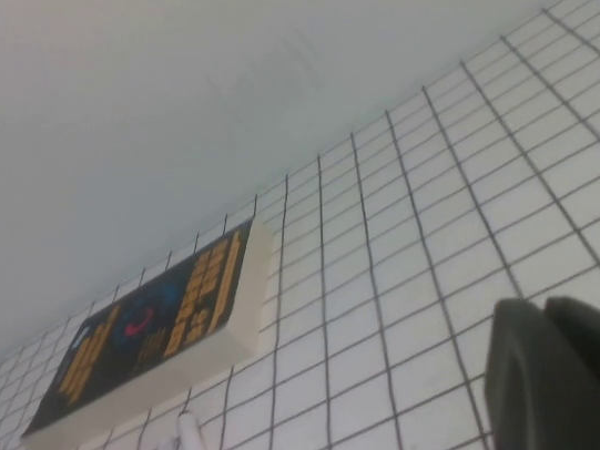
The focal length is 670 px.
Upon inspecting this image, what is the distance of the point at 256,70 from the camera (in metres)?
0.740

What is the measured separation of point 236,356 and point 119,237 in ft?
1.186

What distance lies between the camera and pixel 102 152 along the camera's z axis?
789mm

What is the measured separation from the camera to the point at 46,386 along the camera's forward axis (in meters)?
0.765

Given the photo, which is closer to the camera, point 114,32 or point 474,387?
point 474,387

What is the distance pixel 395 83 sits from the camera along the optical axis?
754 millimetres

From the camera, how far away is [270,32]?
718 mm

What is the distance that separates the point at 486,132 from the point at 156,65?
36.3cm

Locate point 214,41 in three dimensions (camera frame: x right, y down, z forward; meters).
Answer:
(-0.092, -0.199, 0.721)

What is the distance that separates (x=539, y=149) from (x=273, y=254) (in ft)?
0.906

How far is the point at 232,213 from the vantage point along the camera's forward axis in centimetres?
83.6

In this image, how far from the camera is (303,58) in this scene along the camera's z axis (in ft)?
2.410

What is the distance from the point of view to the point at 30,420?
0.727m

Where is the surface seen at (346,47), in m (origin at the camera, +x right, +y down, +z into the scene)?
(0.050, -0.194, 0.729)

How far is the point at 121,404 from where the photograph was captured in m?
0.600

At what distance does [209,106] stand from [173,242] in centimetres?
19.3

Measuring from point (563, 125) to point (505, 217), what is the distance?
100mm

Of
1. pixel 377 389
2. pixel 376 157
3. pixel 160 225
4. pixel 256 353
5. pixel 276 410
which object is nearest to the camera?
pixel 377 389

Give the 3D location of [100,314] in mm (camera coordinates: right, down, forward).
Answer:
(-230, 103, 770)

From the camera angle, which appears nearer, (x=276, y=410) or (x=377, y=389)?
(x=377, y=389)

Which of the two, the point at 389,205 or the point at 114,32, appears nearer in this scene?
the point at 389,205

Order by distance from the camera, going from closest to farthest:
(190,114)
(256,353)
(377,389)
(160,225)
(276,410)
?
1. (377,389)
2. (276,410)
3. (256,353)
4. (190,114)
5. (160,225)

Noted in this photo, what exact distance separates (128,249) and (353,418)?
1.707 ft
